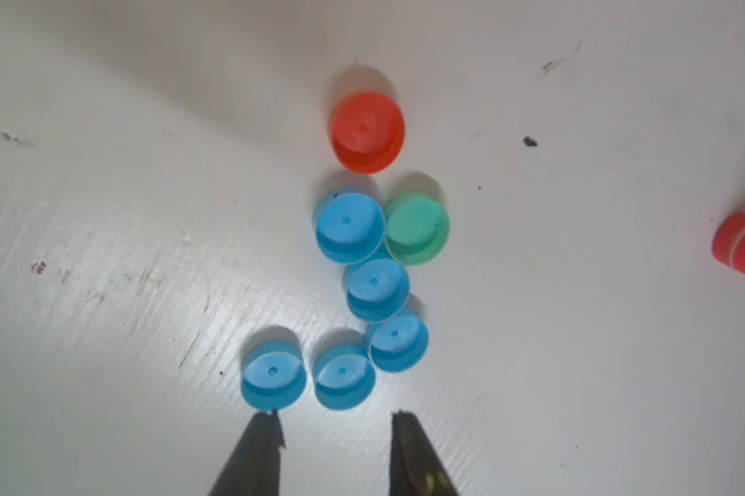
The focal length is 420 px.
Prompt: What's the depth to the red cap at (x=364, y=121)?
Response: 5.8 inches.

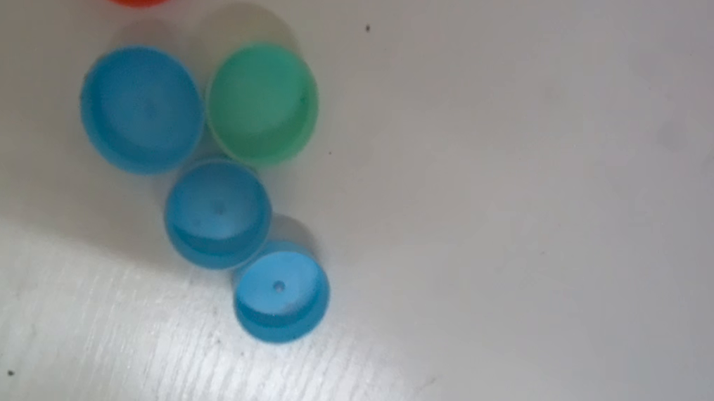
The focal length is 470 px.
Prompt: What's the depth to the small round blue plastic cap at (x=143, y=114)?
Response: 4.3 inches.

